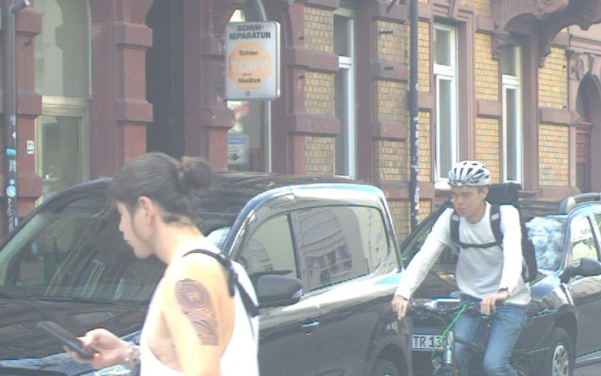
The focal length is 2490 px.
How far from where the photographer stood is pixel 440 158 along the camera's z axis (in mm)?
29630

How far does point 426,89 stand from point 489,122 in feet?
7.30

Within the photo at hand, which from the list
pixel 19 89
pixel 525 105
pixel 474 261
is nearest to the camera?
pixel 474 261

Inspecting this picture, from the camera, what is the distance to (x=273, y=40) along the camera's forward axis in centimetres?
2425

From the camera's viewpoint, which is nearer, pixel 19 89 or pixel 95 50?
pixel 19 89

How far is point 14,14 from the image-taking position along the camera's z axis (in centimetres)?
2074

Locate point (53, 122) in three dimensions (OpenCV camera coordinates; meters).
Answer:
(-2.10, -0.55, 21.27)

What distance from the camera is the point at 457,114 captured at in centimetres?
3076

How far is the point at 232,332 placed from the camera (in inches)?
228

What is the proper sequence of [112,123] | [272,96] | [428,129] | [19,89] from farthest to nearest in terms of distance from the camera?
[428,129] > [272,96] > [112,123] > [19,89]

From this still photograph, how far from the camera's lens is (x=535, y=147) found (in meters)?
33.7

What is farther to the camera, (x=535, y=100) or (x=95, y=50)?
(x=535, y=100)

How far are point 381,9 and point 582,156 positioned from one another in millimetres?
6920

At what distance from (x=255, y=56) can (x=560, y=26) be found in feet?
33.6

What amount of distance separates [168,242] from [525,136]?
26.9 meters

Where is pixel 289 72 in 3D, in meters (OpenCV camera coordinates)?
(-0.10, -1.12, 24.27)

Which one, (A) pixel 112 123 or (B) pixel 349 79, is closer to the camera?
(A) pixel 112 123

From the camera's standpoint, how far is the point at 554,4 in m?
32.0

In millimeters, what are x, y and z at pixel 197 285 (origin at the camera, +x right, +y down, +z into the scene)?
(-242, 228, 5850)

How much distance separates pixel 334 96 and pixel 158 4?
442 centimetres

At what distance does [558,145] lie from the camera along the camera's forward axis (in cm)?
3378

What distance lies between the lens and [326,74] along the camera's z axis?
87.1 ft

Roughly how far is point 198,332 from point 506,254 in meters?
7.61
